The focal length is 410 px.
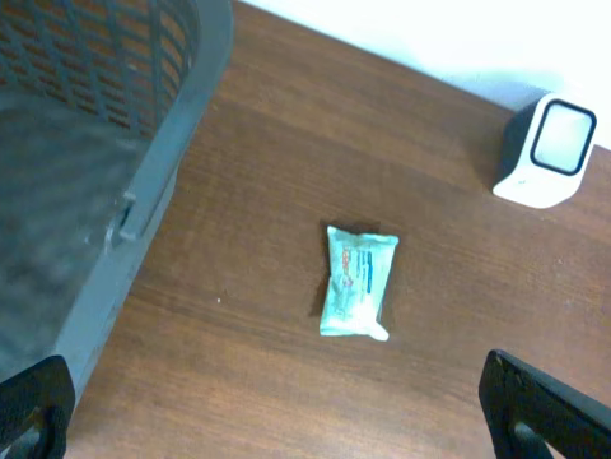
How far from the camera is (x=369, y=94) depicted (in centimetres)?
57.7

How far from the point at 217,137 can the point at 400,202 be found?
251 millimetres

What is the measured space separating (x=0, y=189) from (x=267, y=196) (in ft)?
0.978

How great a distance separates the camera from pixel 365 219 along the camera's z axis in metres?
0.535

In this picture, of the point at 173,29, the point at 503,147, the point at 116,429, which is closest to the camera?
the point at 173,29

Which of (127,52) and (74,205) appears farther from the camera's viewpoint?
(74,205)

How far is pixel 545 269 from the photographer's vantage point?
1.910 ft

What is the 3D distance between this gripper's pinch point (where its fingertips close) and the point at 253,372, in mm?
391

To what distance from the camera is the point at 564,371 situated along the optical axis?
55.5 cm

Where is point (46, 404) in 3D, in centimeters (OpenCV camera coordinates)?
(-5.4, 3.6, 8.2)

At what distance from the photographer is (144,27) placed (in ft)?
1.064

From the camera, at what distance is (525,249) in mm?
582

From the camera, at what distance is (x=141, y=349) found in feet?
1.438

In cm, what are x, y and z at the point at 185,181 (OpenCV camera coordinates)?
(-14.5, -5.7, 48.9)

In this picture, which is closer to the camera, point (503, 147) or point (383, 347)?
point (383, 347)

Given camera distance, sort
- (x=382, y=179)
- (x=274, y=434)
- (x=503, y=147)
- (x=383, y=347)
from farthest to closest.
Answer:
(x=503, y=147) → (x=382, y=179) → (x=383, y=347) → (x=274, y=434)

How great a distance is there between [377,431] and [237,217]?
0.298 m

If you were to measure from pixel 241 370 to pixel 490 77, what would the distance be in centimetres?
50.4

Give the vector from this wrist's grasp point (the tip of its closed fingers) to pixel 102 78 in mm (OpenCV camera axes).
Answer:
(-189, -179, 290)

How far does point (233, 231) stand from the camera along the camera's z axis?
49.0 cm

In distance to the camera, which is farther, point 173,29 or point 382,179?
point 382,179

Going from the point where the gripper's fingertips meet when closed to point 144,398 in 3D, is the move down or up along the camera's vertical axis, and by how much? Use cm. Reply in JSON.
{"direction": "down", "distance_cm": 14.6}

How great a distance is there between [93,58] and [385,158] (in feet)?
1.190

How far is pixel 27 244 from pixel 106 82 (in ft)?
0.636

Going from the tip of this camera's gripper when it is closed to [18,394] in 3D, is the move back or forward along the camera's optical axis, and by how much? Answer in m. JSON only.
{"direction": "back", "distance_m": 0.022}

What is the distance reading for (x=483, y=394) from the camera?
99 millimetres

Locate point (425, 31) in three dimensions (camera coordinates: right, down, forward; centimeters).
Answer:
(15.2, -25.2, 53.4)
